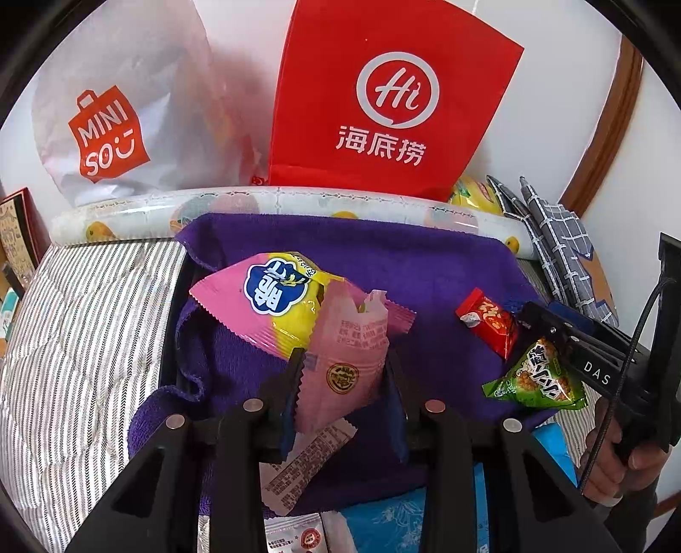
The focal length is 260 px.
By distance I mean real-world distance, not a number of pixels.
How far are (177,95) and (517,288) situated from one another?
1.253 feet

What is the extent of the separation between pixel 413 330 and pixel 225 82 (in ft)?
1.04

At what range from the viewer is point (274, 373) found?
158 mm

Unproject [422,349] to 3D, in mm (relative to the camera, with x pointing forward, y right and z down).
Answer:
(196, 60, 46)

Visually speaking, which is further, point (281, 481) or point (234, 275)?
point (234, 275)

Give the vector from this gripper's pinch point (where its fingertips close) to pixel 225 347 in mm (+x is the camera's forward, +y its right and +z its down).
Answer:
(28, -80, 3)

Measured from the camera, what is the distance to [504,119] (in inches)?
12.93

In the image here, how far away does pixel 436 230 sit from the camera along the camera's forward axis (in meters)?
0.26

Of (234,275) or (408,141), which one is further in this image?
(408,141)

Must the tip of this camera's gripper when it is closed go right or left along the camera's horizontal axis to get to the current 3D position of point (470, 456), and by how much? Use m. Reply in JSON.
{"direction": "right", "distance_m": 0.033}

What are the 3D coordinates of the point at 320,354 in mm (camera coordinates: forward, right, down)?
(96, -10, 24)

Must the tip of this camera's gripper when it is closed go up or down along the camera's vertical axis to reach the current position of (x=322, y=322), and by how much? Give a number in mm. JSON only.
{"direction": "up", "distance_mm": 22}

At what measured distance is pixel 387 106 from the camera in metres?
0.21

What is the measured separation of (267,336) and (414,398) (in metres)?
0.08

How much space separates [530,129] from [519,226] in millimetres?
236

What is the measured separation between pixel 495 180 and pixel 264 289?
0.46m

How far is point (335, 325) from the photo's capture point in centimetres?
10.3

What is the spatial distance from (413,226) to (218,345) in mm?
203

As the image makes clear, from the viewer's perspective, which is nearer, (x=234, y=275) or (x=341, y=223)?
(x=234, y=275)

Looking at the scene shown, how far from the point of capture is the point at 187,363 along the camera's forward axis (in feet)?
0.41

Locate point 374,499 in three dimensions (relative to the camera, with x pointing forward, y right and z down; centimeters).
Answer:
(9.1, 1.3, 9.6)

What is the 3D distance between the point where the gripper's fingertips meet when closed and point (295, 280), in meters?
0.05

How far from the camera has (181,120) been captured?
15.3 centimetres

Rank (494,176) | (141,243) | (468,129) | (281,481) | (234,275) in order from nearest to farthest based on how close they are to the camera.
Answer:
1. (281,481)
2. (234,275)
3. (141,243)
4. (468,129)
5. (494,176)

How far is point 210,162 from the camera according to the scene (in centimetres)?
20.5

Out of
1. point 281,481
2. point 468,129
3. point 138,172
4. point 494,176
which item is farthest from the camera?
point 494,176

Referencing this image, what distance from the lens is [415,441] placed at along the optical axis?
2.54 inches
